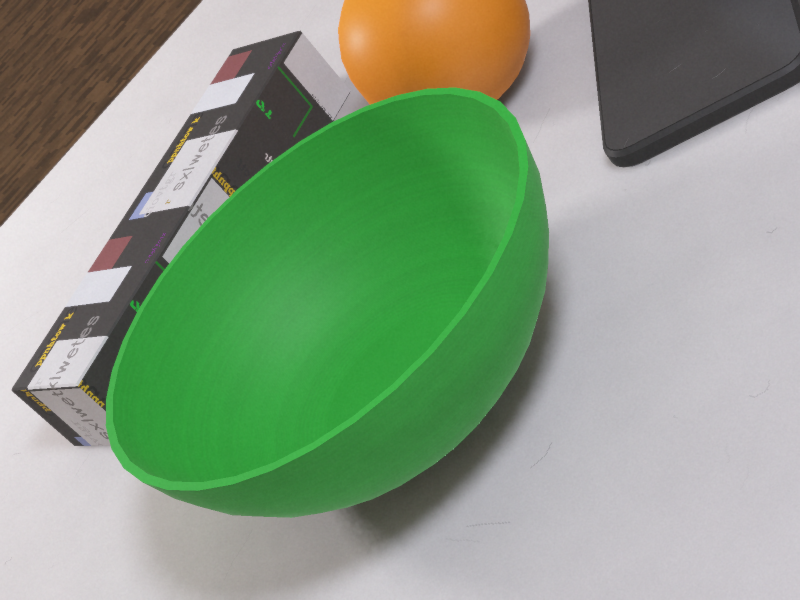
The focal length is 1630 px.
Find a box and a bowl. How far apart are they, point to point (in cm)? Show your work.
Box: pixel (168, 210), depth ≈ 66.2 cm
Bowl: pixel (339, 313), depth ≈ 58.4 cm
Gap across the image ≈ 8.3 cm
Depth gap = 66.2 - 58.4 = 7.8 cm
Total distance = sqrt(gap across the image^2 + depth gap^2) = sqrt(8.3^2 + 7.8^2) = 11.4 cm
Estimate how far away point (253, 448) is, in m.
0.552
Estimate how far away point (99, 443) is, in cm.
64.5
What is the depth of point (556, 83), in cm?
62.5
